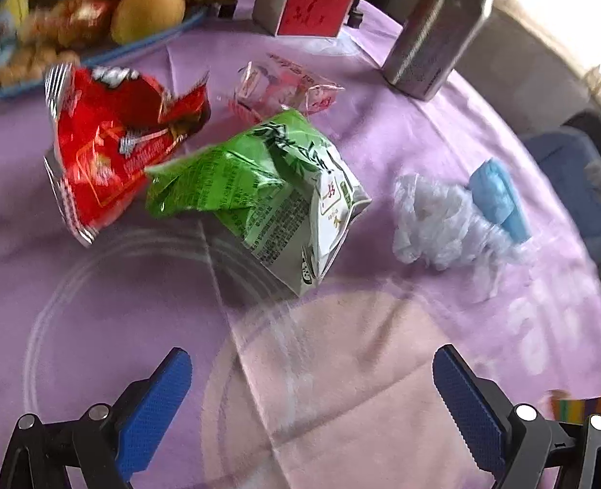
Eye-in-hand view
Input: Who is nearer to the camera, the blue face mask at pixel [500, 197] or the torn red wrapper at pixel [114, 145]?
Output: torn red wrapper
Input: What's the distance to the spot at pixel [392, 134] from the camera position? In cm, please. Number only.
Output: 23.7
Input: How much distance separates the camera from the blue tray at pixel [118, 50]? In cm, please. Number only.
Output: 18.5
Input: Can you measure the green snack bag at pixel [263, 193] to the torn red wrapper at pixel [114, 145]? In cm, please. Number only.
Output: 9.3
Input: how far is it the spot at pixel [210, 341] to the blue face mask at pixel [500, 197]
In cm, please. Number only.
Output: 21.8
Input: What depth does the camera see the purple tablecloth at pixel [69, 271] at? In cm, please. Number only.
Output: 12.1
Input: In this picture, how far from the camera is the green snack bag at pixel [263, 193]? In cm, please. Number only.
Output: 11.6
